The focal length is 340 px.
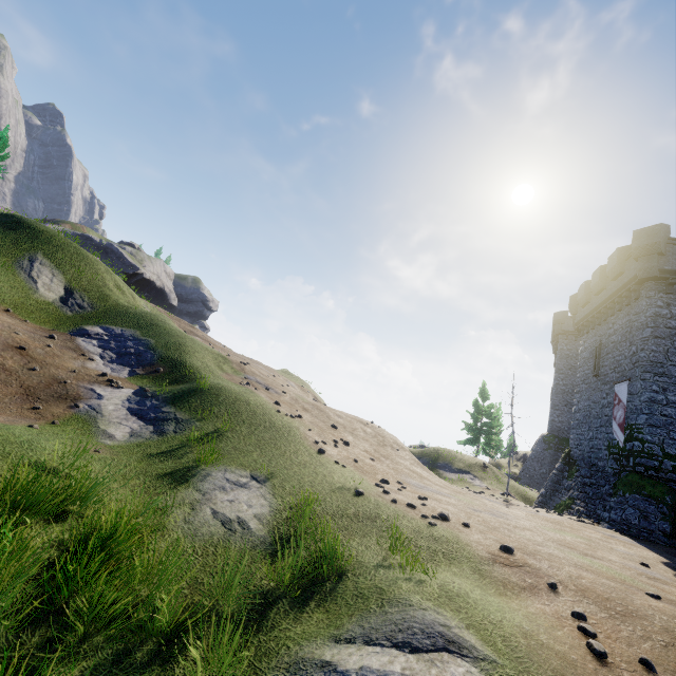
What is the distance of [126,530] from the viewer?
479 cm

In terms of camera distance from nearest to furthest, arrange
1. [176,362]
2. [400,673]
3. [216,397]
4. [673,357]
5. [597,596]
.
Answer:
[400,673]
[597,596]
[216,397]
[176,362]
[673,357]

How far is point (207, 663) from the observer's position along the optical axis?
3885 mm

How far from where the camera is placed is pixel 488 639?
4207 millimetres

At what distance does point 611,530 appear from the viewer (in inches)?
602

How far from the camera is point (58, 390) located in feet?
34.6

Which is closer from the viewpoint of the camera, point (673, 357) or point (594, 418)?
point (673, 357)

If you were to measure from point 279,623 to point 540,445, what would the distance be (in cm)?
4846

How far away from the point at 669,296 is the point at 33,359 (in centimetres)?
3051

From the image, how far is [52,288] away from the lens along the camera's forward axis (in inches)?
712

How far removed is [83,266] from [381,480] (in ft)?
71.7

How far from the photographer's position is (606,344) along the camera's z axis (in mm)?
23578

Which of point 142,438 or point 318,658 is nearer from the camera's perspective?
point 318,658

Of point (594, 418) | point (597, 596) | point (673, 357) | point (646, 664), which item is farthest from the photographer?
point (594, 418)

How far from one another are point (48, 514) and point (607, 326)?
1193 inches

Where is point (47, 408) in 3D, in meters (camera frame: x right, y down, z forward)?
(-8.15, 1.97, 9.47)

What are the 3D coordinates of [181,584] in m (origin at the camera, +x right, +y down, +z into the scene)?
(-2.20, 3.46, 4.74)

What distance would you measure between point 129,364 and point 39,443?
8.46m

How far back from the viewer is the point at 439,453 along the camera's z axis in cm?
3238

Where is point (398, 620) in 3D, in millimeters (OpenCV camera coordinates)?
(788, 3667, 4387)

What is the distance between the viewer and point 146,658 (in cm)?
390

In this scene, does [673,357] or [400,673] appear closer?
[400,673]

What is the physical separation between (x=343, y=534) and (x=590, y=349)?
27.3 metres
